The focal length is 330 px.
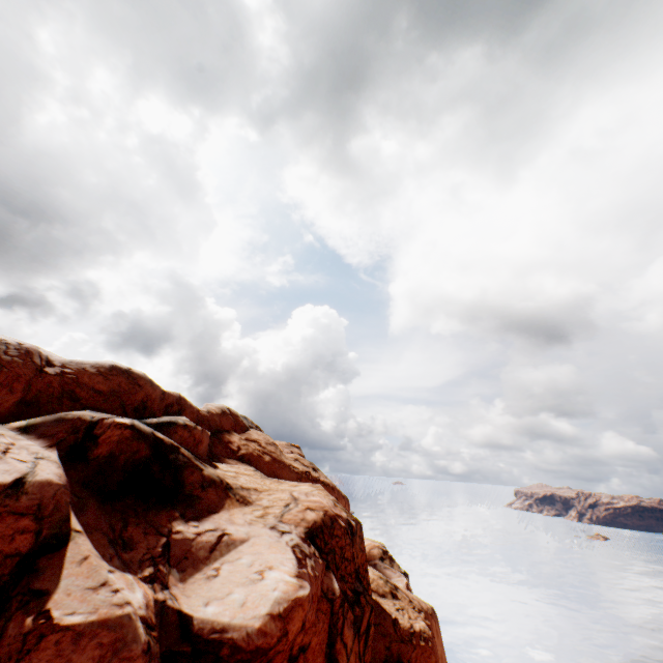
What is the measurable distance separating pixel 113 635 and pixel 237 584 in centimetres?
488

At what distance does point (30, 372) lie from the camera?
20.2 m

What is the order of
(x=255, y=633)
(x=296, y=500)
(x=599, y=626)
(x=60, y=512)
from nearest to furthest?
(x=255, y=633)
(x=60, y=512)
(x=296, y=500)
(x=599, y=626)

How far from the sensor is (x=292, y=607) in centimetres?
1298

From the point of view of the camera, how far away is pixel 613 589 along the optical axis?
79312mm

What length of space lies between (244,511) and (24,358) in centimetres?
1663

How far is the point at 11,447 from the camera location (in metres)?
14.5

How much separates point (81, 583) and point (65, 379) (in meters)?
14.4

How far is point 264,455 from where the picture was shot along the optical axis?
1308 inches

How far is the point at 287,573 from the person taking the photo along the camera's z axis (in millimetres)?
14500

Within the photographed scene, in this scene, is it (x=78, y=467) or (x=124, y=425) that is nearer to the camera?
(x=78, y=467)

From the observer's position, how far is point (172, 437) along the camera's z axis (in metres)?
22.1

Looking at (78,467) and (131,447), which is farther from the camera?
(131,447)

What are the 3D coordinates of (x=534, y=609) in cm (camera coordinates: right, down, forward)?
(4055, 5569, 6638)

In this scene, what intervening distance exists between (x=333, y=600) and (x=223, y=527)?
6413 millimetres

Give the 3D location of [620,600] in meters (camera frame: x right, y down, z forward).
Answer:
(63.80, 59.45, 73.31)

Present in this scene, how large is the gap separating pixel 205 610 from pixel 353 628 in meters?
8.20

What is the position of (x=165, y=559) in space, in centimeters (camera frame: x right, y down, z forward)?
(-705, 968, 1405)

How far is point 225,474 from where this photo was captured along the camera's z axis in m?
23.1

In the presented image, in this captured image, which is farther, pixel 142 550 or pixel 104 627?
pixel 142 550

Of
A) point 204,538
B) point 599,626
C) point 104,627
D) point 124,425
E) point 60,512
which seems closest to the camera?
point 104,627

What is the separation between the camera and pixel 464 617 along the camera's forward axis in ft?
201

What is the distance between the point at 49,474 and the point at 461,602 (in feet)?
273
